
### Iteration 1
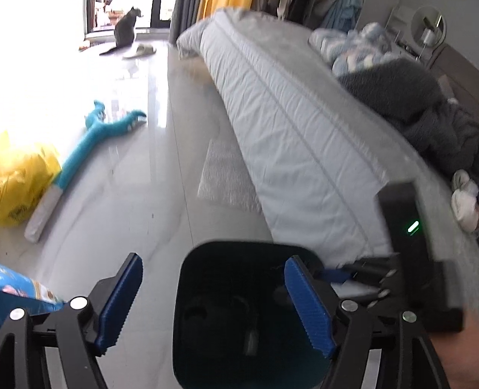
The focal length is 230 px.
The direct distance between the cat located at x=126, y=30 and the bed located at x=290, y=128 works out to one hundred sixty-four centimetres.
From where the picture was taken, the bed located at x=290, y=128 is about thirty-nine centimetres away.
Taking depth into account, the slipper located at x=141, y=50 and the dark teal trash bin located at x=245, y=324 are one hundred sixty-four centimetres apart.

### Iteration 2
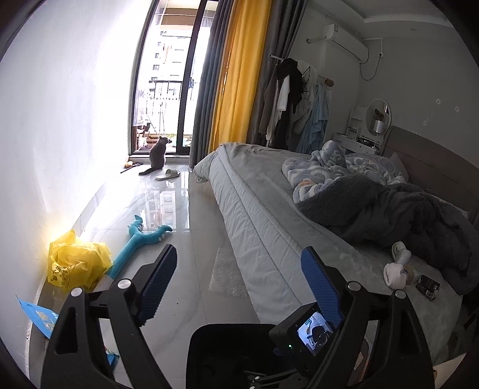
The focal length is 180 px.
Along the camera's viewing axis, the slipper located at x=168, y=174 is one hundred sixty-six centimetres out.
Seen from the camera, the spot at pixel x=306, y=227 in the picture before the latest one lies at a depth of thirty-five centimetres.

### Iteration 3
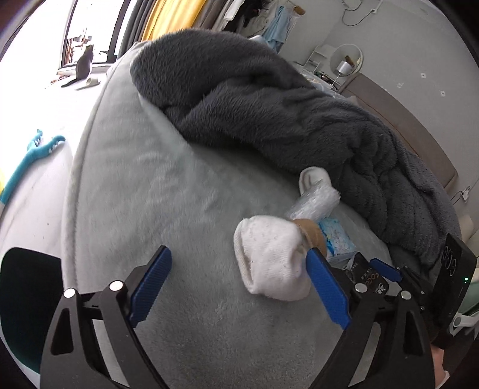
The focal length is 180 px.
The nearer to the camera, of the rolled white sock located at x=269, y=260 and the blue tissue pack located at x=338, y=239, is the rolled white sock.
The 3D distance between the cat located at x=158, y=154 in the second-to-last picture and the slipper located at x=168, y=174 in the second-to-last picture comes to twenty-eight centimetres.
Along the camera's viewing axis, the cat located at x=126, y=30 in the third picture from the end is one hundred twenty-three centimetres out.
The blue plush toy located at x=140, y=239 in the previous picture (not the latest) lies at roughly eighty-three centimetres from the camera.
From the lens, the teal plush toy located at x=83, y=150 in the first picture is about sixty-three centimetres away.
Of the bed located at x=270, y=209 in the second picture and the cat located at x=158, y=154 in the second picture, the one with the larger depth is the cat.
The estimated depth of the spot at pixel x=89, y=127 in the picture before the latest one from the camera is eighty-two centimetres.
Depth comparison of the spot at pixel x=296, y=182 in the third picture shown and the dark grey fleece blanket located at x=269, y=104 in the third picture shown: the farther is the spot at pixel x=296, y=182 in the third picture shown.
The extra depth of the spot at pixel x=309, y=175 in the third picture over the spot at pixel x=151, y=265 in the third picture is fourteen centimetres.
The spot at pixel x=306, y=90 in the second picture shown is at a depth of one hundred sixty-nine centimetres.
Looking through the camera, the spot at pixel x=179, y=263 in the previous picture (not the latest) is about eighty centimetres away.
